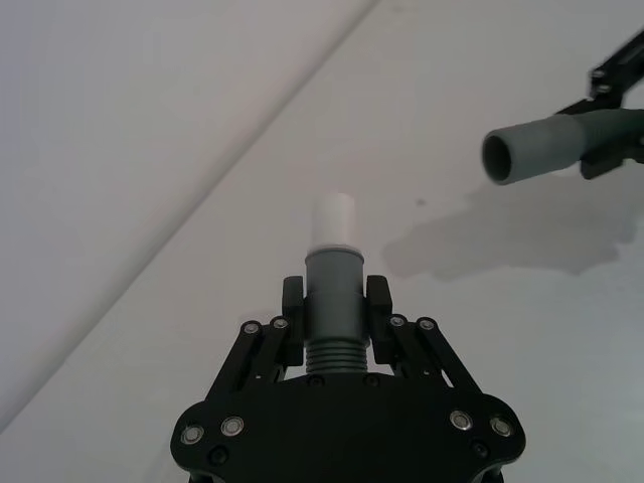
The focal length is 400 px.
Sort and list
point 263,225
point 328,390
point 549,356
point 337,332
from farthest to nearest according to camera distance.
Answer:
point 263,225 → point 549,356 → point 337,332 → point 328,390

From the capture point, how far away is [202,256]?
1.004 ft

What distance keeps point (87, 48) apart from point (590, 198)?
0.370m

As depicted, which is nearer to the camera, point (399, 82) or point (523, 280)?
point (523, 280)

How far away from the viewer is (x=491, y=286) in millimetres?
255

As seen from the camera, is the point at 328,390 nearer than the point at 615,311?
Yes

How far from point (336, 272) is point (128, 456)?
17.6 cm

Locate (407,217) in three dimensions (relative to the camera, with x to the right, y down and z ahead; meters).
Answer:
(0.065, -0.019, 0.298)

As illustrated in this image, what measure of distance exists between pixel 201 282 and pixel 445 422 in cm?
22.7

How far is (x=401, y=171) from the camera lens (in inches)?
12.90

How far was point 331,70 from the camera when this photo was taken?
0.423 m

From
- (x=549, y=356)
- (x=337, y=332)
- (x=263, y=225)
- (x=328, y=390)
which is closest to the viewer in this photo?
(x=328, y=390)

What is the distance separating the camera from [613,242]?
0.887 ft

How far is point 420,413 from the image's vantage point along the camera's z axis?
10.2 centimetres

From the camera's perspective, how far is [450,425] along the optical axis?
99 millimetres

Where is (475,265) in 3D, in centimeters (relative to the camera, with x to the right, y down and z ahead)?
(10.4, 1.5, 26.7)

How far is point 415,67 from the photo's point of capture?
0.416 meters

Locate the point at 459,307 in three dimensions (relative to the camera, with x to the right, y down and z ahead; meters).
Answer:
(0.086, 0.040, 0.247)

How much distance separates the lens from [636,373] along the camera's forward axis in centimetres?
21.7

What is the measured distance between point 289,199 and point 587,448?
0.250 m

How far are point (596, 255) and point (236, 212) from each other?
265 mm

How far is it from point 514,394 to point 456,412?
5.33 inches
